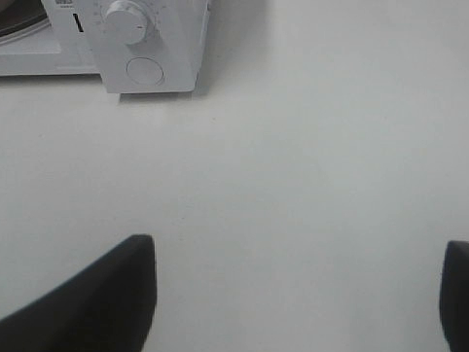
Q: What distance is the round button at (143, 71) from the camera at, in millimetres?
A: 496 mm
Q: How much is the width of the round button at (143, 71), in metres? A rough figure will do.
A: 0.04 m
